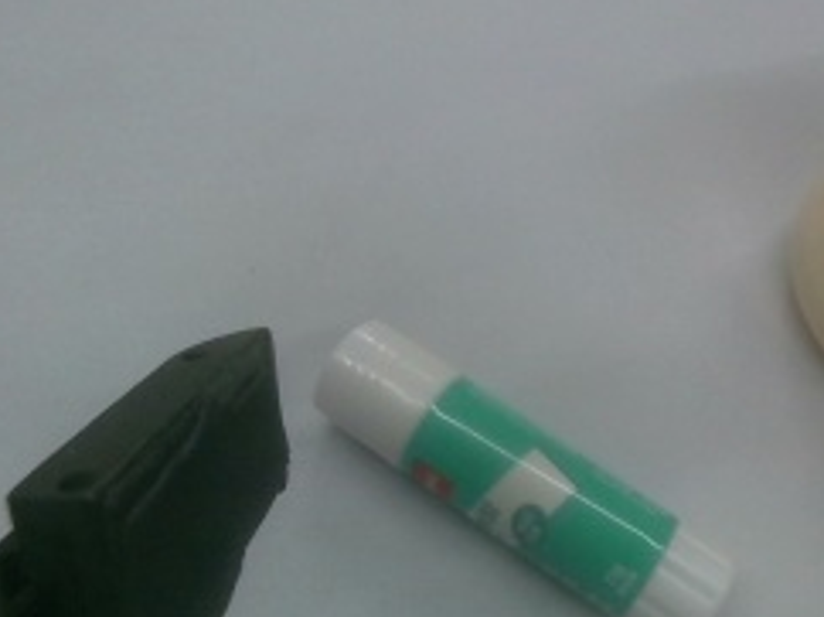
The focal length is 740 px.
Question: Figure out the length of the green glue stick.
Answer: 98 millimetres.

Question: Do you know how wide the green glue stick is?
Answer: 23 millimetres.

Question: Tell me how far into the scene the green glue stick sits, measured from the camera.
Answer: 153 millimetres.

